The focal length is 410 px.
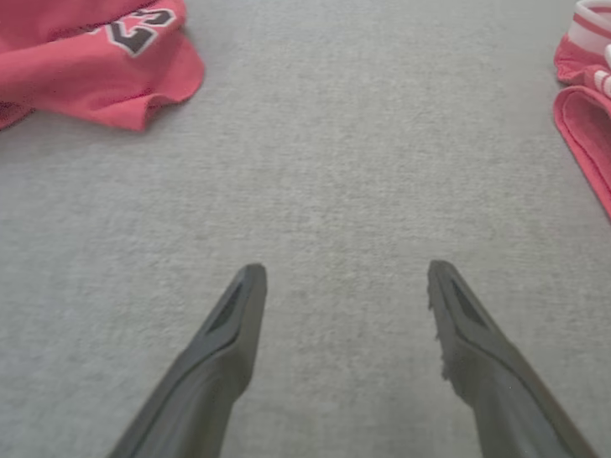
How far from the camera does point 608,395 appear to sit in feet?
0.375

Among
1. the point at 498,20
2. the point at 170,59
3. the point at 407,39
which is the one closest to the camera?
the point at 170,59

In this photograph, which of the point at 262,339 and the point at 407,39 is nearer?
the point at 262,339

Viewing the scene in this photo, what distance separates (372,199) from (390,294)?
0.138ft

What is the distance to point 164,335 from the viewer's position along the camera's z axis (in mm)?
132

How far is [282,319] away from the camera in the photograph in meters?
0.133

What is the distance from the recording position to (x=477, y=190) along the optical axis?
0.162 meters

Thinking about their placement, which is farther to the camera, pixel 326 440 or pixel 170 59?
pixel 170 59

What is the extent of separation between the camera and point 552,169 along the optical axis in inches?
6.63

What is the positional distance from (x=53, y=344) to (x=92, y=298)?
0.018 metres

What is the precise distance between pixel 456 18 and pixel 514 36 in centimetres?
4.1

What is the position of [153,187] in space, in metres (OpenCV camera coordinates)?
(-0.060, -0.016, 0.169)

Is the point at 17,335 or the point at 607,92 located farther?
the point at 607,92

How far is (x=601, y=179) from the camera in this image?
0.162 m

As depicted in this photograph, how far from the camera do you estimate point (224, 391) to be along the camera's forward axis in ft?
0.251

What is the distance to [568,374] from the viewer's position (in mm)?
119

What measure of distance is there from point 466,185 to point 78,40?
0.174m

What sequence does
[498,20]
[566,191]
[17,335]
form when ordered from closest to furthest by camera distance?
[17,335] → [566,191] → [498,20]

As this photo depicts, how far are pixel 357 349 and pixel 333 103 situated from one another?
0.403 feet

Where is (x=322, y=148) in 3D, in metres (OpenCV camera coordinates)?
(0.008, -0.035, 0.179)

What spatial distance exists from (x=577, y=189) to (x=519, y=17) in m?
0.175

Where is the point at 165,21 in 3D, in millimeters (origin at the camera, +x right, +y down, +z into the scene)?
(-64, -96, 197)

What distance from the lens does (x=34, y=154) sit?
0.609 feet
